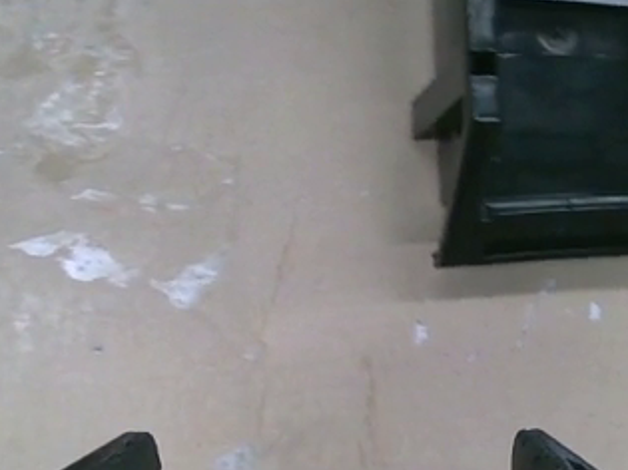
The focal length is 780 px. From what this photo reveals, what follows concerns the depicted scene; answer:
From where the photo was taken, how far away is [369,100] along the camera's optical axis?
11.73 inches

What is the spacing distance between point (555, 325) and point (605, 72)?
102 mm

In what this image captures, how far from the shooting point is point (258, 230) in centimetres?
29.0

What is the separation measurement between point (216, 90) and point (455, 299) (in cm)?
11.8

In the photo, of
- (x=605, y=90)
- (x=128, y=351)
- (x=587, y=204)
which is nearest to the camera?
(x=587, y=204)

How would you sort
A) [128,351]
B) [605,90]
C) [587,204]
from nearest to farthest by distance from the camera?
[587,204]
[128,351]
[605,90]

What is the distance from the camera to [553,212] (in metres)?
0.256

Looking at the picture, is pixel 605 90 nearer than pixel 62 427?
No

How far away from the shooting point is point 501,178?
298 mm

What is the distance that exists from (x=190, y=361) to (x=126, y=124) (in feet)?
0.289

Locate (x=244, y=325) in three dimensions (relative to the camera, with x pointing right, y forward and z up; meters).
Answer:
(-0.025, 0.287, -0.034)

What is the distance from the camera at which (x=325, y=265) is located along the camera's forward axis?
291mm

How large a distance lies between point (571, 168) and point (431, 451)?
0.404 ft

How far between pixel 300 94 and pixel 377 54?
3.3 cm

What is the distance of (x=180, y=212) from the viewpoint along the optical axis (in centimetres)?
28.8

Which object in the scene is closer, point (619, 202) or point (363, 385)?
point (619, 202)

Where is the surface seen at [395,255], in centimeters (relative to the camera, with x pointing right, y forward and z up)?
(3.1, 29.4, -0.8)

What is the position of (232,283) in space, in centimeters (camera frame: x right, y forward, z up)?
(-3.0, 28.8, -1.8)

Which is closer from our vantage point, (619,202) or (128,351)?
(619,202)

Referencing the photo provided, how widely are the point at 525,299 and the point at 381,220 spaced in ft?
0.212

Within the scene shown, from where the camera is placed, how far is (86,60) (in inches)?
11.40

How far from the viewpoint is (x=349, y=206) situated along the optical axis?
29.4cm

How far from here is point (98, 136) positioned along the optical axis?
0.944 ft
